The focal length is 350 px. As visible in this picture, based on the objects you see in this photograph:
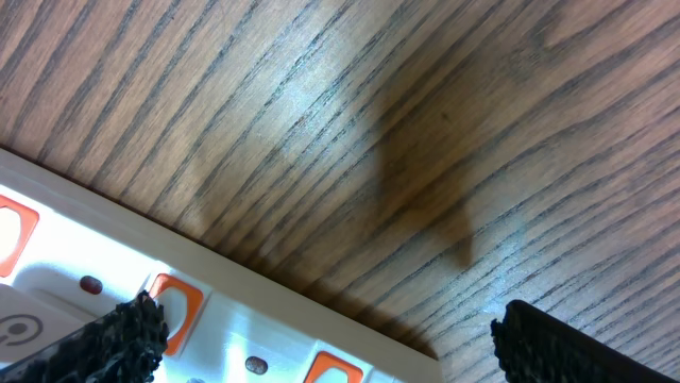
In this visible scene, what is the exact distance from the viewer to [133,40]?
0.103 meters

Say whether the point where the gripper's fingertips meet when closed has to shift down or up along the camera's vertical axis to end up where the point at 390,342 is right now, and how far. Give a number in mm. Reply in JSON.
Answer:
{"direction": "down", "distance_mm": 18}

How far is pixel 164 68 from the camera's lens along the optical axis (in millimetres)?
104

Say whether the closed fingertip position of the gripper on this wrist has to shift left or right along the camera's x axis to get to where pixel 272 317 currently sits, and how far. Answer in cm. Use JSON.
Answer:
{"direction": "left", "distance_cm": 1.9}

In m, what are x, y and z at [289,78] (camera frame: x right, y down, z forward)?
(-0.014, -0.033, 0.101)

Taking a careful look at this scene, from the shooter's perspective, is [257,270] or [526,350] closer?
[526,350]

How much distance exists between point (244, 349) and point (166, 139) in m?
0.070

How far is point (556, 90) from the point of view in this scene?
95mm

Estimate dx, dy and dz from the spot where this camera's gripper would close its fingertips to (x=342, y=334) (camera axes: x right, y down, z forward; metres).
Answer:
(0.002, 0.012, 0.016)

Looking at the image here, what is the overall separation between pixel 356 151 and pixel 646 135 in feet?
0.267

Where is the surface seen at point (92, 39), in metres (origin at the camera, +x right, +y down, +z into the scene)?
(-0.074, -0.046, 0.104)

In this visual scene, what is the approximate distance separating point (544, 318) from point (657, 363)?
76 mm

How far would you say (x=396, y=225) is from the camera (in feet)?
0.365

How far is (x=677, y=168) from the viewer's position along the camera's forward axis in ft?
0.319

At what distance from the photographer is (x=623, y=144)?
0.318ft

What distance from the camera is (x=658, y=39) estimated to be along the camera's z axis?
8.9 centimetres

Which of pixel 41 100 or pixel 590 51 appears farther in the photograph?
pixel 41 100

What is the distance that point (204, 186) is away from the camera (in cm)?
11.4

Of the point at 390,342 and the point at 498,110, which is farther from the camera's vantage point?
the point at 390,342

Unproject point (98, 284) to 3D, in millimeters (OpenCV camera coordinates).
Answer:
(-70, 28, 101)

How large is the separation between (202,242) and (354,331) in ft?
0.199

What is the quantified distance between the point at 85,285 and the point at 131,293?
0.013 meters

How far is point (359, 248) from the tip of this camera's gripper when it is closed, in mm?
26

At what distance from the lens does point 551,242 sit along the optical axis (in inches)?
4.23

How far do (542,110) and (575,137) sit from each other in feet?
0.042
